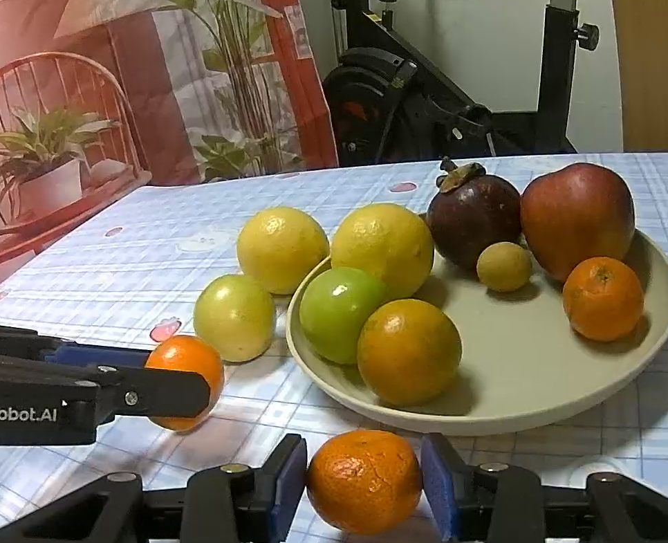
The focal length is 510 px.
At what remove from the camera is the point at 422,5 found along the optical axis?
1.398 meters

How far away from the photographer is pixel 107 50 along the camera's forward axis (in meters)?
0.961

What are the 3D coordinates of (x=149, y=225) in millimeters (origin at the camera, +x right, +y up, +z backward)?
(-211, 55, -567)

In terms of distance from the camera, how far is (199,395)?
19.3cm

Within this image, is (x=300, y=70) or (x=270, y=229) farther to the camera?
(x=300, y=70)

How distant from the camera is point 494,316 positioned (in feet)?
0.834

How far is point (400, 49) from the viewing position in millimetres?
1199

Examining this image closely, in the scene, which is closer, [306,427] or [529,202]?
[306,427]

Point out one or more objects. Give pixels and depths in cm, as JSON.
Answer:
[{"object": "plate", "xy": [516, 360], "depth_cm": 22.1}]

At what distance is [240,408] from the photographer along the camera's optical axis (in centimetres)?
24.9

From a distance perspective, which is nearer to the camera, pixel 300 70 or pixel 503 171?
pixel 503 171

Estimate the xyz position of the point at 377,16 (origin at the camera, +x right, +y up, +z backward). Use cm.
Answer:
(10.3, 65.9, -122.0)

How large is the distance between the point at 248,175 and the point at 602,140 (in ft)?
2.927

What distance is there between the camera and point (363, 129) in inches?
54.67

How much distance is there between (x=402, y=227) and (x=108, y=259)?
1.173 feet

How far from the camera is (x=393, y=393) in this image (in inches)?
7.87

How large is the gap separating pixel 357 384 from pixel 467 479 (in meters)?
0.126

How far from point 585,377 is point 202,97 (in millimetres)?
1111
